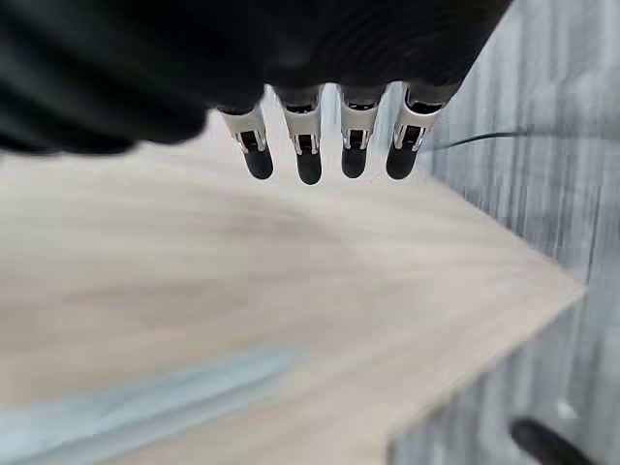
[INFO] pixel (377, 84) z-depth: 77 millimetres
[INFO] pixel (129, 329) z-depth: 158 millimetres
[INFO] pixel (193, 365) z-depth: 163 millimetres
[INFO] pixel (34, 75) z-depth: 60 millimetres
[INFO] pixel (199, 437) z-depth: 146 millimetres
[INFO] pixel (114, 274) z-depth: 171 millimetres
